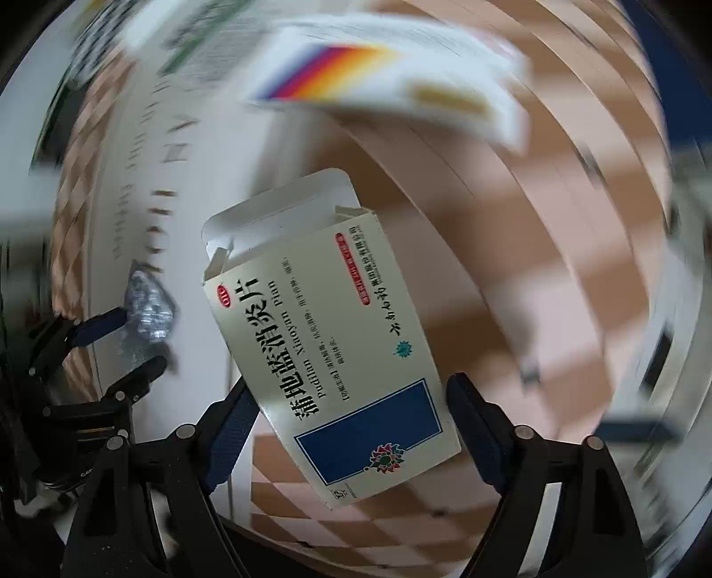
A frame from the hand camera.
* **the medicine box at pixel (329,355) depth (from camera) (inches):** 4
